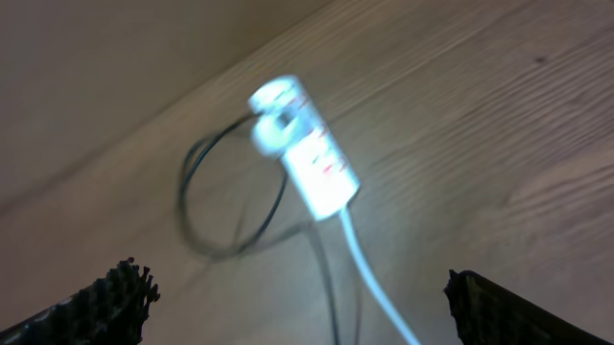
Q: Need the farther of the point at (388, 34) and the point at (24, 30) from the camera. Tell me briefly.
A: Looks like the point at (388, 34).
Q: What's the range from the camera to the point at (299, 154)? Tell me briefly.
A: Depth: 16.5 in.
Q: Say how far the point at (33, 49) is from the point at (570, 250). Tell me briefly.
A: About 25.2 in apart.
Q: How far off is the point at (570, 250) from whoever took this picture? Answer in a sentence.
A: The depth is 13.8 in.
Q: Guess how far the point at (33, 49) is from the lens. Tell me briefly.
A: Maybe 13.3 in.
